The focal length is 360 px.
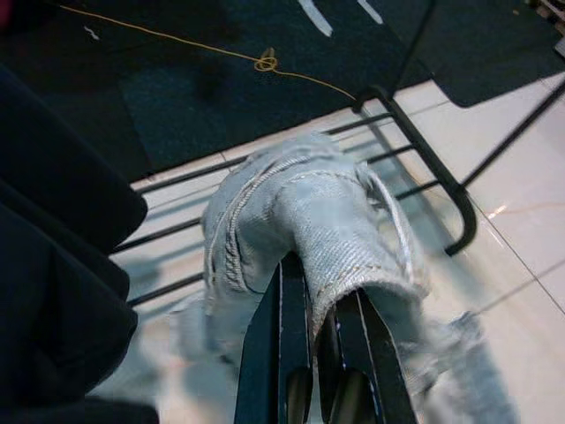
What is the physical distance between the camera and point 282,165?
0.471 feet

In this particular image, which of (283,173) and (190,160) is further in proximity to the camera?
(190,160)

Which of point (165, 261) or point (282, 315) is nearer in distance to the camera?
point (282, 315)

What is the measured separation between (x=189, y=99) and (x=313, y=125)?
354 mm

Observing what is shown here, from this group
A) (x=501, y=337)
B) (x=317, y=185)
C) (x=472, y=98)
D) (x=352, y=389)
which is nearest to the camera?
(x=352, y=389)

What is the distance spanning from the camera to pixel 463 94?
1.117 meters

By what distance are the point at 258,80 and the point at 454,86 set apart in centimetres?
61.8

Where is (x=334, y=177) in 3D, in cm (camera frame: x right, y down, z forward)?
(1.7, -1.2, 12.6)

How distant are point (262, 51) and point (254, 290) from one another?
1.095 metres

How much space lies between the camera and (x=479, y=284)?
32.73 inches

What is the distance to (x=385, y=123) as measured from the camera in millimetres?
1035

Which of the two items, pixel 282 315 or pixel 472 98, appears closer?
pixel 282 315

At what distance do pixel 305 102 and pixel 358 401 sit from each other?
1.028 meters

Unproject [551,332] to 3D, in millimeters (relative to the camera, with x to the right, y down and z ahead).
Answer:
(594, 271, 802)

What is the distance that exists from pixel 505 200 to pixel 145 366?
94.8 centimetres

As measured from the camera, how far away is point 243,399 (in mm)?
63

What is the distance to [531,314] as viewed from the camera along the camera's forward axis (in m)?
0.812

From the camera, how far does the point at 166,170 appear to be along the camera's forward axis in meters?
0.899

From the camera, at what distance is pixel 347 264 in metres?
0.079

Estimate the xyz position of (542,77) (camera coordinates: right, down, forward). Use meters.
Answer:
(0.857, -0.447, 1.199)

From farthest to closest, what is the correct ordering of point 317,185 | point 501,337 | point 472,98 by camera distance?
point 472,98
point 501,337
point 317,185

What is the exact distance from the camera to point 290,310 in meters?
0.074

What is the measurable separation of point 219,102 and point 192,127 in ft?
0.377
